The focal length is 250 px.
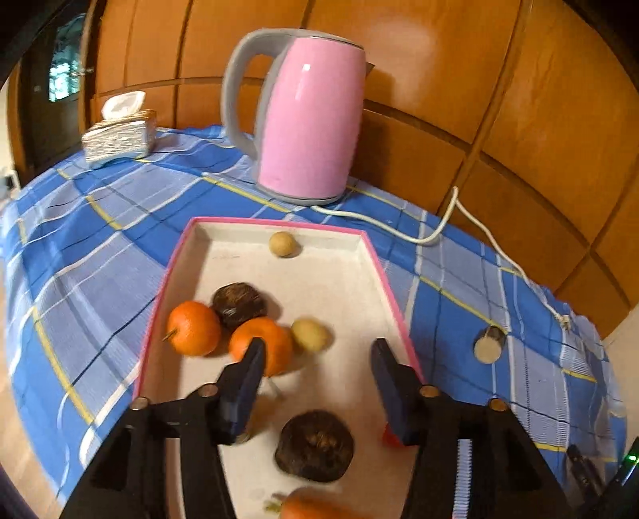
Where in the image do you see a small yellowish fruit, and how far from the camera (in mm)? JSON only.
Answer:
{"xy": [310, 334], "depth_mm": 171}

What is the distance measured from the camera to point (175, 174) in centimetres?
33.5

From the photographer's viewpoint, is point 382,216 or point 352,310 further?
point 382,216

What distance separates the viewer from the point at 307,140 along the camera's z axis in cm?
26.2

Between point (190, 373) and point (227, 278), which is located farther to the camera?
point (227, 278)

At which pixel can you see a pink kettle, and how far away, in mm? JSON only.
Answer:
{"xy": [308, 120], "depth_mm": 245}

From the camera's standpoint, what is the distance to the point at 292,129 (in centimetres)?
25.4

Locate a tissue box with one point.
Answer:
(120, 136)

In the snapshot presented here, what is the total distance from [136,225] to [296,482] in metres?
0.315

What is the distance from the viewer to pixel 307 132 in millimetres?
255

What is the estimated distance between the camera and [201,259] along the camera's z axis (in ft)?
0.725

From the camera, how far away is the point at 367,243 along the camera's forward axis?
0.250 meters

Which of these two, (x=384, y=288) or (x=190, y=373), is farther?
(x=384, y=288)

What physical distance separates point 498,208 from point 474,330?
0.940 feet

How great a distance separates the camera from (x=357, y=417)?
0.152m

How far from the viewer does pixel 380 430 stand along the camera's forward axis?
0.484ft

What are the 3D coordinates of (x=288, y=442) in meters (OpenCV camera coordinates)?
(-0.016, 0.091, 0.113)

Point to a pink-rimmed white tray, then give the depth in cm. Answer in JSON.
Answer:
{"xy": [192, 244], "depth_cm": 21.5}

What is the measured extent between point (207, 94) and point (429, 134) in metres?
0.536

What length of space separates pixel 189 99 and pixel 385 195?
0.587 meters

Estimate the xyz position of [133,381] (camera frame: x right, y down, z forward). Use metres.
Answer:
(-0.133, 0.075, 0.128)

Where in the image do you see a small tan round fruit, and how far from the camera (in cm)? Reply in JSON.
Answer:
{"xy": [282, 244], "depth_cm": 23.6}

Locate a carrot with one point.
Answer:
(312, 507)
